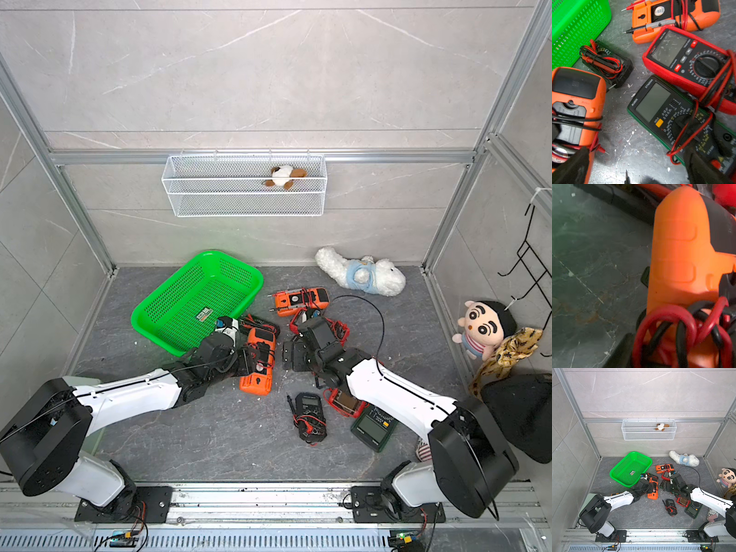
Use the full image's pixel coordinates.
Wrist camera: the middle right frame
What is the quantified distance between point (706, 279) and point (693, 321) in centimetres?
1.8

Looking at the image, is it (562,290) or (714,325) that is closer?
(714,325)

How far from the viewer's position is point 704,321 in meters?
0.08

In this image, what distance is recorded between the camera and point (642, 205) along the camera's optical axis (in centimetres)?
17.5

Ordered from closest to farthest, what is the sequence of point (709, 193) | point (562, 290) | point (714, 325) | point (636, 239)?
1. point (714, 325)
2. point (562, 290)
3. point (636, 239)
4. point (709, 193)

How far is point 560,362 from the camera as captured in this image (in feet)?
0.55

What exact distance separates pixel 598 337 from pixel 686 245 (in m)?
0.12

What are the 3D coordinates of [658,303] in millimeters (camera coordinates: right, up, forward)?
(7, -11, 87)

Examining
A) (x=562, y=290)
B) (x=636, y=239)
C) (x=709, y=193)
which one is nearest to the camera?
(x=562, y=290)

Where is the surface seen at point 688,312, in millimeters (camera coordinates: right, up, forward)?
(18, -13, 75)

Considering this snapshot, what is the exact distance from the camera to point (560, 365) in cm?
16.7

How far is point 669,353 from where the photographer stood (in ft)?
0.27

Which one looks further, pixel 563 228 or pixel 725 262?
pixel 563 228

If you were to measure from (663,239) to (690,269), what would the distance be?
18 millimetres

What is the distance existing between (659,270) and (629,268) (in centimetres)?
10.3

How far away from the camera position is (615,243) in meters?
0.19

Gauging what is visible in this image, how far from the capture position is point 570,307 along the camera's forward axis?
172mm

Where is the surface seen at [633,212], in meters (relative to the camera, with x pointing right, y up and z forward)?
(-0.010, 0.059, 0.184)

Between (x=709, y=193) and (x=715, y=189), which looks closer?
(x=715, y=189)

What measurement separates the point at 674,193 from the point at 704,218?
0.059ft

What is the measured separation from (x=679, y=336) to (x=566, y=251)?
0.437 feet

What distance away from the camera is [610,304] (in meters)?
0.18

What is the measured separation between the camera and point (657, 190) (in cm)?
16.4
